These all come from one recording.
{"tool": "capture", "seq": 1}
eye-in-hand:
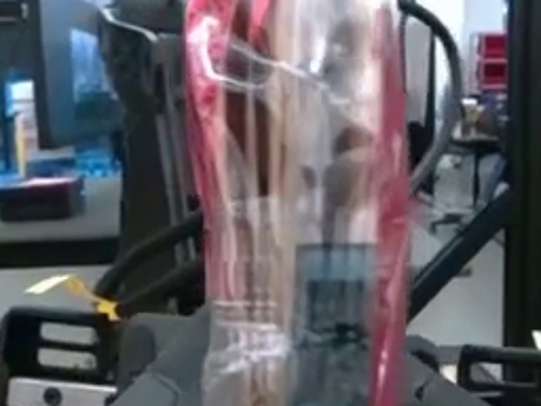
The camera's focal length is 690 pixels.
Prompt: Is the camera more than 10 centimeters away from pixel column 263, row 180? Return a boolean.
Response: false

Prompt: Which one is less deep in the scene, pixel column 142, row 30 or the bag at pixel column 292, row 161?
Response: the bag at pixel column 292, row 161

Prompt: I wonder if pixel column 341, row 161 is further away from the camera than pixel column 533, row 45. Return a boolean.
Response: false

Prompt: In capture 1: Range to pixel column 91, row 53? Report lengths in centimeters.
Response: roughly 105.4 centimeters

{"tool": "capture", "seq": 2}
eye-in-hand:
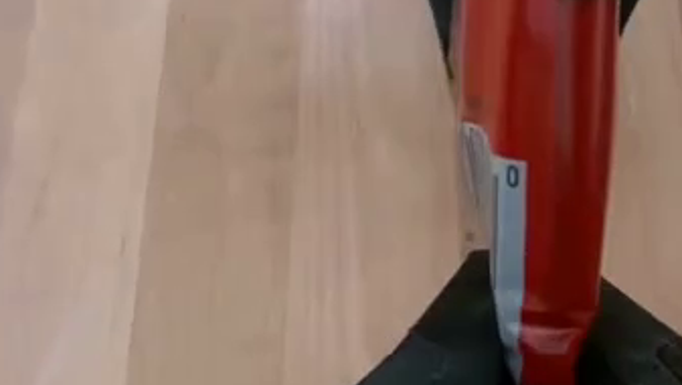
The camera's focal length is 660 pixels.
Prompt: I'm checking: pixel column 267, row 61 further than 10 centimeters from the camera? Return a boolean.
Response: true

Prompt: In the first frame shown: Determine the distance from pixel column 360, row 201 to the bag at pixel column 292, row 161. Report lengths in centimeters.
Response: roughly 0.8 centimeters

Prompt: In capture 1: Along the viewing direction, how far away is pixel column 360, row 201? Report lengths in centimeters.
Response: roughly 7.0 centimeters

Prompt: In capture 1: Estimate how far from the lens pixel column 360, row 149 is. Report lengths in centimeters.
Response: roughly 7.0 centimeters

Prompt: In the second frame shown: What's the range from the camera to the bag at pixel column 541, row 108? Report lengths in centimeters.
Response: roughly 5.9 centimeters

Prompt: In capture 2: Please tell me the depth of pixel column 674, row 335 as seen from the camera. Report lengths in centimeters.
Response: roughly 7.0 centimeters

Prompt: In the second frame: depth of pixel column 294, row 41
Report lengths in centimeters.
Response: roughly 23.5 centimeters

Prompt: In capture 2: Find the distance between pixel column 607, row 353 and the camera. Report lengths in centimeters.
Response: roughly 6.7 centimeters

